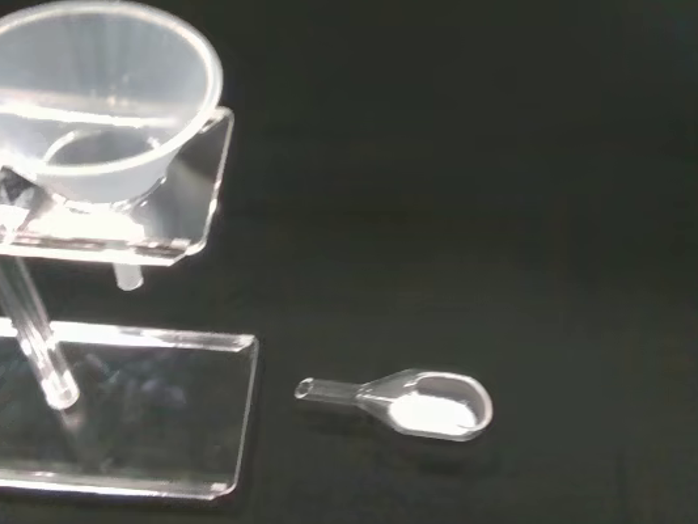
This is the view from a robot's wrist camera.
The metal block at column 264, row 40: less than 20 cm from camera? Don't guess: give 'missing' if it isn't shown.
missing
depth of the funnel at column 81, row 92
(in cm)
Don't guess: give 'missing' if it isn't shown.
Approx. 30.2 cm.
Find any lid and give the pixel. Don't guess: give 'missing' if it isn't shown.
missing
